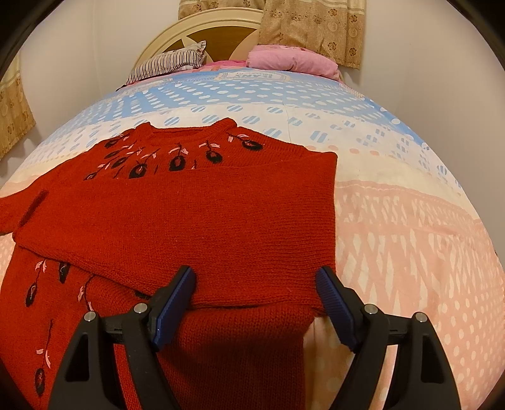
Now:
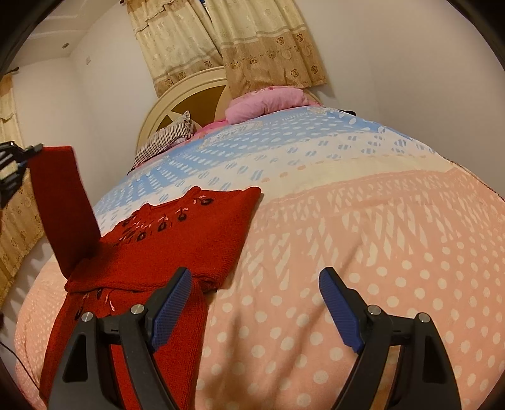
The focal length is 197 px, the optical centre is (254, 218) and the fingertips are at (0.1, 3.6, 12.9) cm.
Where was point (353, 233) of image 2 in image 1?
[440, 259]
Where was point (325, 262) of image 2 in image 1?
[427, 287]
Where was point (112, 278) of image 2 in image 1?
[87, 247]
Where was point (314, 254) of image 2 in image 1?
[415, 274]
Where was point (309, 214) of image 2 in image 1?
[398, 219]
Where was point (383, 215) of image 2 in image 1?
[456, 248]
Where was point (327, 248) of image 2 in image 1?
[425, 271]
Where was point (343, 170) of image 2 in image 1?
[414, 177]
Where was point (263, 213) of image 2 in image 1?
[344, 193]
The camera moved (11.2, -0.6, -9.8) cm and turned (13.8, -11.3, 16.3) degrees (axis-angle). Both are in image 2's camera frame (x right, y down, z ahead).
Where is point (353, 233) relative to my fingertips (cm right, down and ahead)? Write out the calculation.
Same point in image 1: (440, 259)
Lens distortion: too large to triangulate
Depth by eye ≈ 17.7 cm
Right of the camera ≈ 9.8 cm
Down from the camera ≈ 1.5 cm
From the fingertips = (right, down, depth) - fingertips = (9.8, 1.5, 17.7) - (0.1, 3.6, 12.9) = (9.7, -2.1, 4.8) cm
Would the fingertips close on that exact spot? no
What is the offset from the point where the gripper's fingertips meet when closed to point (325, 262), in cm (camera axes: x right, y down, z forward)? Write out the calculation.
Same point in image 1: (427, 287)
Lens distortion: too large to triangulate
Depth by eye ≈ 16.3 cm
Right of the camera ≈ 6.3 cm
Down from the camera ≈ 3.9 cm
From the fingertips = (right, down, depth) - fingertips = (6.3, 3.9, 16.3) - (0.1, 3.6, 12.9) = (6.2, 0.3, 3.4) cm
Would the fingertips close on that exact spot? no
